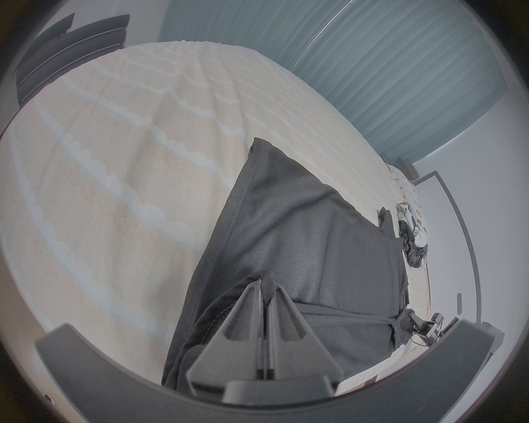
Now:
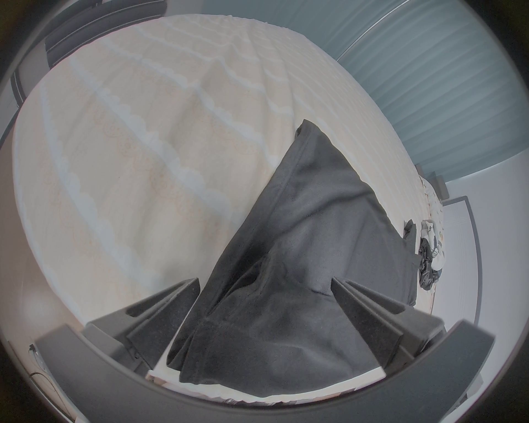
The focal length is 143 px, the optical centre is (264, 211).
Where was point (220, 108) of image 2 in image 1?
[172, 141]
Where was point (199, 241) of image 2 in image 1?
[168, 272]
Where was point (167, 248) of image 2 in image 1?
[140, 283]
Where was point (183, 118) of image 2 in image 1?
[138, 157]
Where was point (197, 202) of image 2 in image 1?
[160, 236]
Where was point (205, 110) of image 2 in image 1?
[158, 146]
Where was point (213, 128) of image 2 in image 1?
[168, 162]
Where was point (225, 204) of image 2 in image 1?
[187, 233]
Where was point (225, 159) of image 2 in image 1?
[181, 190]
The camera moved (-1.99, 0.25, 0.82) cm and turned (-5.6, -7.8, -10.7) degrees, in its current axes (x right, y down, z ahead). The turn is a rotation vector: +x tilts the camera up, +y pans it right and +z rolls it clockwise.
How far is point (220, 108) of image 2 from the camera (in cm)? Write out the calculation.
Same point in image 1: (172, 141)
Lens distortion: too large to triangulate
Depth by eye ≈ 13.1 cm
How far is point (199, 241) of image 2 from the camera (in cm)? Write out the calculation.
Same point in image 1: (168, 272)
Lens distortion: too large to triangulate
Depth by eye ≈ 9.9 cm
